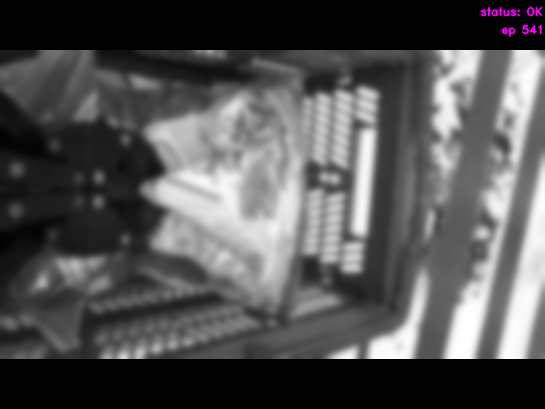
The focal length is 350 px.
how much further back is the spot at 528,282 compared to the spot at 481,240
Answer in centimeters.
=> 48 cm
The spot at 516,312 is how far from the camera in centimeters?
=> 260 cm
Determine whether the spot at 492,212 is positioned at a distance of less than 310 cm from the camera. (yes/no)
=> yes
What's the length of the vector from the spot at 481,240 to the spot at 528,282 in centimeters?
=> 89 cm
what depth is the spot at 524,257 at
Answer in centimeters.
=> 252 cm
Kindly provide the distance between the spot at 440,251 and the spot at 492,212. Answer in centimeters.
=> 55 cm
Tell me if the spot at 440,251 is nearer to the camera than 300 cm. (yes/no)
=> yes
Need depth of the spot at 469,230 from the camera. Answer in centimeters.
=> 205 cm
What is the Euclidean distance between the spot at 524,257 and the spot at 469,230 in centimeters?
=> 85 cm
